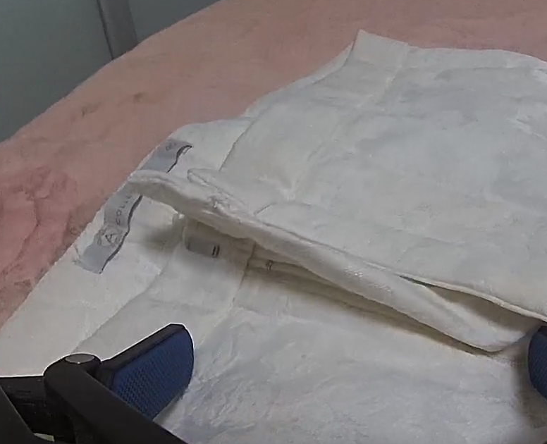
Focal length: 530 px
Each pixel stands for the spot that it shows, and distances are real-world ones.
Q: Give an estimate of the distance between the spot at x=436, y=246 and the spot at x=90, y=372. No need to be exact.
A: 107 millimeters
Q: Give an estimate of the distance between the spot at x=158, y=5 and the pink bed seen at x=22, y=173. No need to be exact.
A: 640 millimeters
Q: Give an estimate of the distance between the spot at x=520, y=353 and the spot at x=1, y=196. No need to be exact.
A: 302 millimeters
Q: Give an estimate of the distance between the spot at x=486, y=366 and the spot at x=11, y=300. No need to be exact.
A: 207 millimeters
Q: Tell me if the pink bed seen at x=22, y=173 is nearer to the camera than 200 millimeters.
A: No
